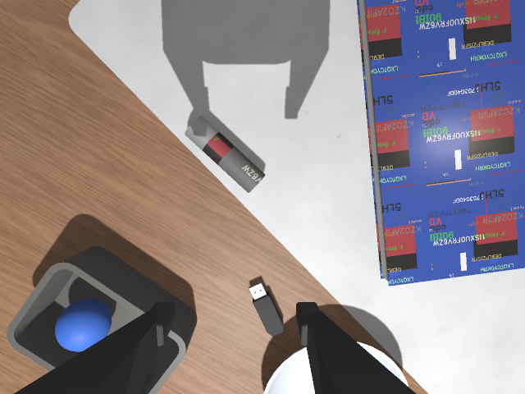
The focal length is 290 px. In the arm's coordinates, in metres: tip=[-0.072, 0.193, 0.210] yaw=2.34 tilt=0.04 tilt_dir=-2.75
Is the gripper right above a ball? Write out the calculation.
Ball: at (83, 324)
Where the gripper would land: (246, 234)
Offset right in the picture ≈ -0.123 m
Offset up in the picture ≈ -0.060 m
Picture right, in the arm's axes = (cos(yaw), sin(yaw)) = (cos(2.34), sin(2.34)) = (-0.696, 0.718)
Picture up, in the arm's axes = (-sin(yaw), cos(yaw)) = (-0.718, -0.696)
Move = offset right · picture right + offset up · picture up = -0.123 · (-0.696, 0.718) + (-0.060) · (-0.718, -0.696) = (0.129, -0.047) m
Goal = tip + move = (-0.072, 0.193) + (0.129, -0.047) = (0.057, 0.146) m
Length of the move = √(0.129² + (-0.047)²) = 0.137 m
Lined up (within 0.02 m)? 0.137 ≥ 0.02, so no
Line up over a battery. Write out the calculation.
Battery: at (224, 153)
Where the gripper would land: (246, 234)
Offset right in the picture ≈ -0.017 m
Offset up in the picture ≈ 0.070 m
Picture right, in the arm's axes = (cos(yaw), sin(yaw)) = (cos(2.34), sin(2.34)) = (-0.696, 0.718)
Picture up, in the arm's axes = (-sin(yaw), cos(yaw)) = (-0.718, -0.696)
Move = offset right · picture right + offset up · picture up = -0.017 · (-0.696, 0.718) + 0.070 · (-0.718, -0.696) = (-0.038, -0.061) m
Goal = tip + move = (-0.072, 0.193) + (-0.038, -0.061) = (-0.110, 0.132) m
Length of the move = √((-0.038)² + (-0.061)²) = 0.072 m
Lined up to begin with (within 0.02 m)? 0.072 ≥ 0.02, so no
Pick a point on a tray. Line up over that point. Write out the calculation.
Tray: at (116, 284)
Where the gripper would land: (246, 234)
Offset right in the picture ≈ -0.099 m
Offset up in the picture ≈ -0.031 m
Picture right, in the arm's axes = (cos(yaw), sin(yaw)) = (cos(2.34), sin(2.34)) = (-0.696, 0.718)
Picture up, in the arm's axes = (-sin(yaw), cos(yaw)) = (-0.718, -0.696)
Move = offset right · picture right + offset up · picture up = -0.099 · (-0.696, 0.718) + (-0.031) · (-0.718, -0.696) = (0.091, -0.050) m
Goal = tip + move = (-0.072, 0.193) + (0.091, -0.050) = (0.019, 0.143) m
Length of the move = √(0.091² + (-0.050)²) = 0.104 m
Lined up to begin with (within 0.02 m)? 0.104 ≥ 0.02, so no
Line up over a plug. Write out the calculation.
Plug: at (267, 309)
Where the gripper would land: (246, 234)
Offset right in the picture ≈ 0.019 m
Offset up in the picture ≈ -0.064 m
Picture right, in the arm's axes = (cos(yaw), sin(yaw)) = (cos(2.34), sin(2.34)) = (-0.696, 0.718)
Picture up, in the arm's axes = (-sin(yaw), cos(yaw)) = (-0.718, -0.696)
Move = offset right · picture right + offset up · picture up = 0.019 · (-0.696, 0.718) + (-0.064) · (-0.718, -0.696) = (0.033, 0.058) m
Goal = tip + move = (-0.072, 0.193) + (0.033, 0.058) = (-0.039, 0.251) m
Length of the move = √(0.033² + 0.058²) = 0.067 m
Lined up to begin with (within 0.02 m)? 0.067 ≥ 0.02, so no
